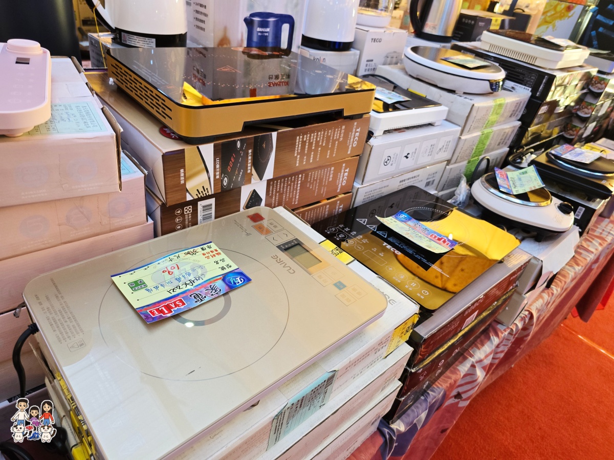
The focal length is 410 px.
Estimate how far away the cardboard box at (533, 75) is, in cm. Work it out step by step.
Endpoints: (451, 48), (592, 78)
Actual size ≈ 48.0 cm
Size in the image = √((592 − 451)² + (78 − 48)²) = 144 px
Distance = focal length × actual size ÷ size in the image = 410 × 48.0 ÷ 144 = 136.7 cm
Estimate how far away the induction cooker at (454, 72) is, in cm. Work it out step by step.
Endpoints: (403, 56), (502, 84)
Actual size ≈ 31.2 cm
Size in the image = √((502 − 403)² + (84 − 56)²) = 103 px
Distance = focal length × actual size ÷ size in the image = 410 × 31.2 ÷ 103 = 124.2 cm
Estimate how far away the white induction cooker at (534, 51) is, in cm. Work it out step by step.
Endpoints: (480, 37), (588, 56)
Actual size ≈ 35.0 cm
Size in the image = √((588 − 480)² + (56 − 37)²) = 110 px
Distance = focal length × actual size ÷ size in the image = 410 × 35.0 ÷ 110 = 130.5 cm
